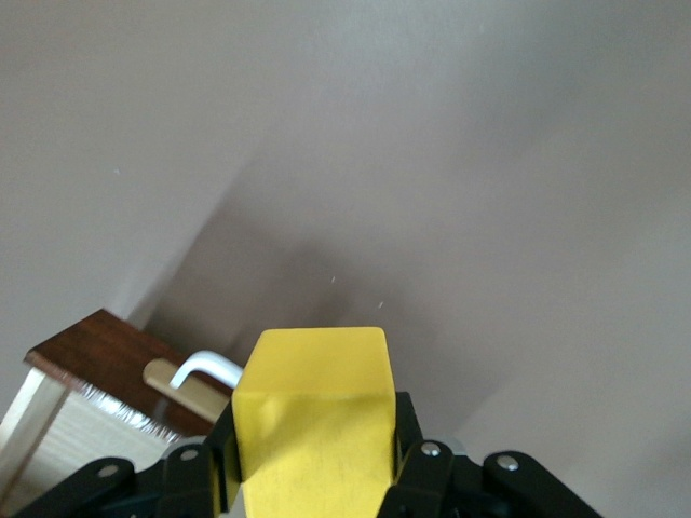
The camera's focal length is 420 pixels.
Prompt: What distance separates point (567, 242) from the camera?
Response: About 40.6 centimeters from the camera.

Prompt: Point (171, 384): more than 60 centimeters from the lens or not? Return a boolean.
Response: False

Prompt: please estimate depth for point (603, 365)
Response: Roughly 44.1 centimeters from the viewpoint.

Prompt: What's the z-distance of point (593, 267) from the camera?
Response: 41.2 centimeters.

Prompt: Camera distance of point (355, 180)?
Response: The camera is 39.8 centimeters from point (355, 180).

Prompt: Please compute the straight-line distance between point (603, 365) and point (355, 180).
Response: My estimate is 32.7 centimeters.

